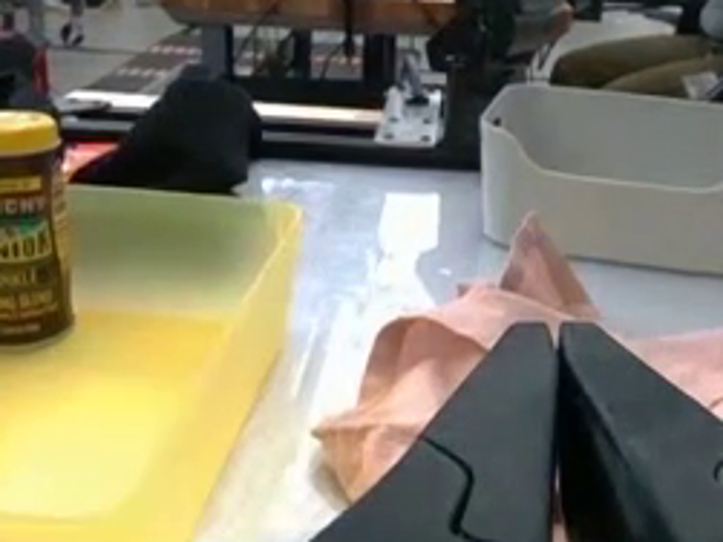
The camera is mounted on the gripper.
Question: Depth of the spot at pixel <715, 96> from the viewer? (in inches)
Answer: About 28.3 in.

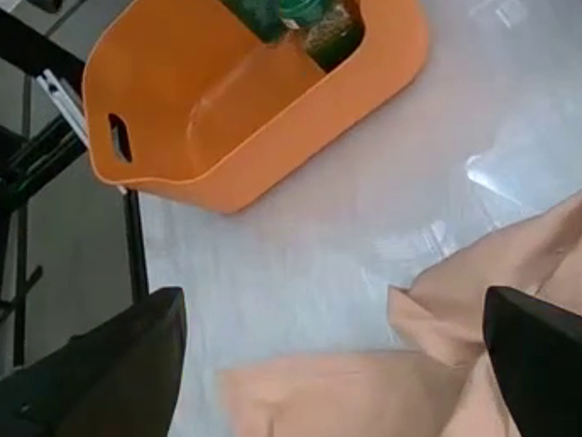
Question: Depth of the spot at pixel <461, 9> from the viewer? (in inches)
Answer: About 16.9 in.

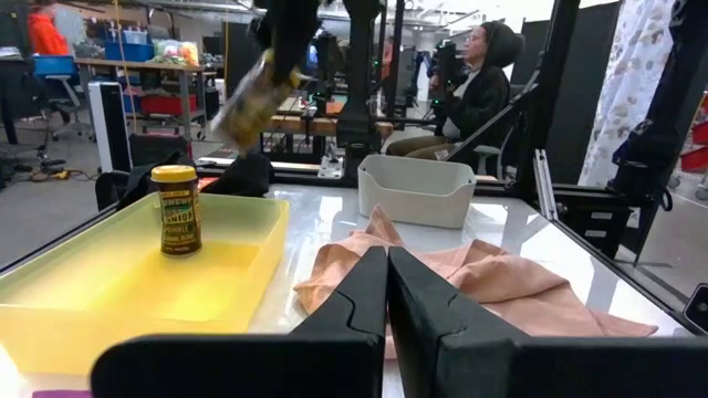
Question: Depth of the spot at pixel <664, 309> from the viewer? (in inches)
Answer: About 16.3 in.

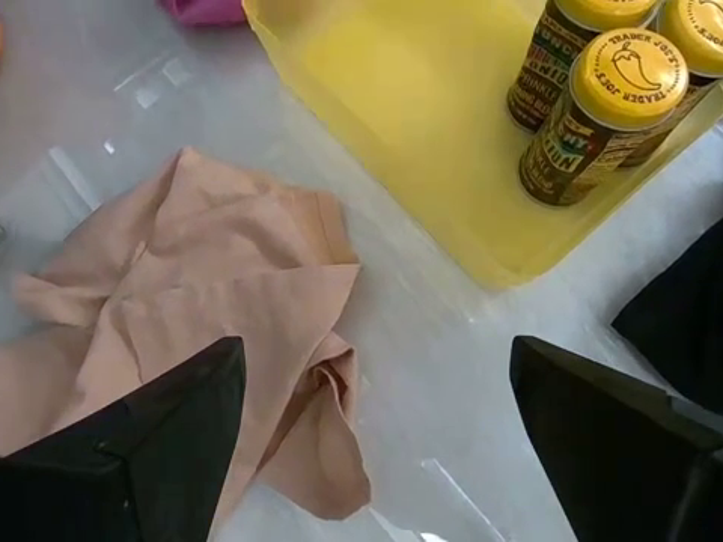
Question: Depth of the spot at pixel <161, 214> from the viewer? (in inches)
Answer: About 12.0 in.

